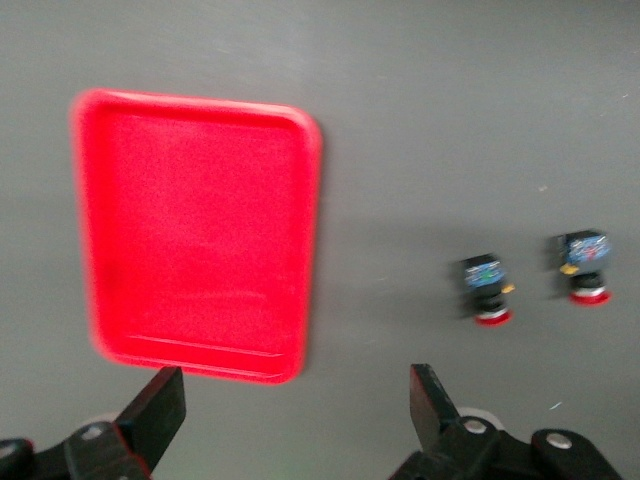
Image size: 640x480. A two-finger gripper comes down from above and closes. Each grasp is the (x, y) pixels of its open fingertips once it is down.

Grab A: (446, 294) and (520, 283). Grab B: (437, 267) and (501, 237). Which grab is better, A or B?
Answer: A

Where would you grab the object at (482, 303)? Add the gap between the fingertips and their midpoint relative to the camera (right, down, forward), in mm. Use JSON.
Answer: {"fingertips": [[460, 295], [509, 281]], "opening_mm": 56, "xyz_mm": [184, 50, 441]}

